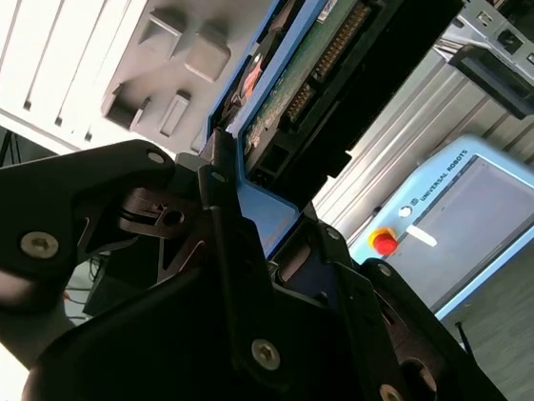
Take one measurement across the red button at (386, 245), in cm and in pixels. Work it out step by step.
Physical size ≈ 3.1 cm
Endpoints: (376, 235), (392, 251)
Size in pixels = √((392 - 376)² + (251 - 235)²) = 23 px
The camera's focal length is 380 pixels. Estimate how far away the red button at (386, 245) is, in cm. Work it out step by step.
Depth = focal length · physical size / size in pixels = 380 · 3.1 / 23 = 51.2 cm
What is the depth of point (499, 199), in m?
0.501
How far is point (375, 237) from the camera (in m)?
0.511
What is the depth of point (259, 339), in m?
0.068
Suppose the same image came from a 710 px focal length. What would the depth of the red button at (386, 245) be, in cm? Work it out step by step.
Depth = focal length · physical size / size in pixels = 710 · 3.1 / 23 = 95.7 cm
